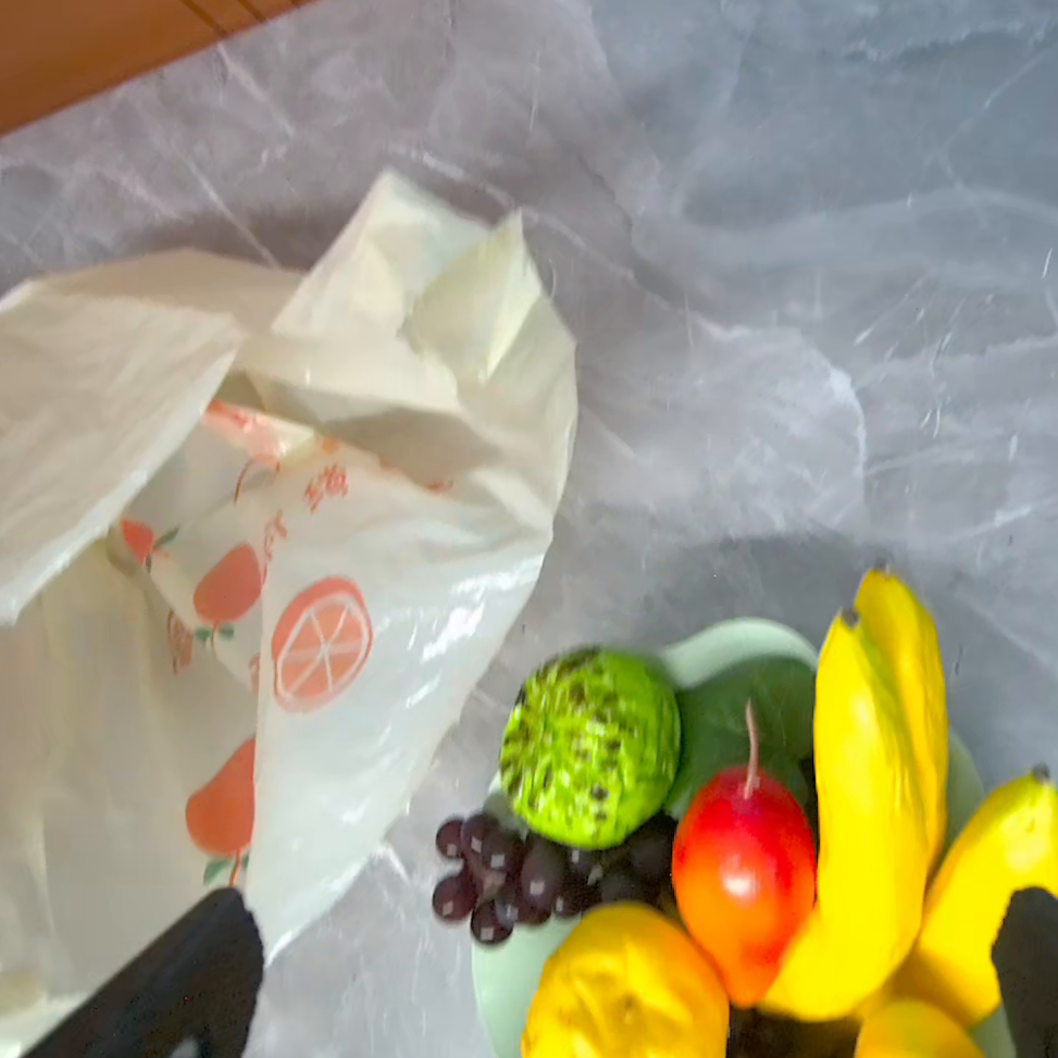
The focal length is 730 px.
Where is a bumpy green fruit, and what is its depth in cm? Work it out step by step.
Location: (592, 738)
Edges: (511, 716), (673, 777)
Apparent span = sqrt((673 - 511)^2 + (777 - 716)^2) = 173 px
Physical span: about 6.6 cm
Distance = focal length * physical span / apparent span = 730 * 6.6 / 173 = 27.8 cm
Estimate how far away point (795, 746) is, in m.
0.287
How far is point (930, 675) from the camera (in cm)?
23.2
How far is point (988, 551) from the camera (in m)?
0.334
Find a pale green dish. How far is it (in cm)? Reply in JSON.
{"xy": [744, 639], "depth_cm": 30.6}
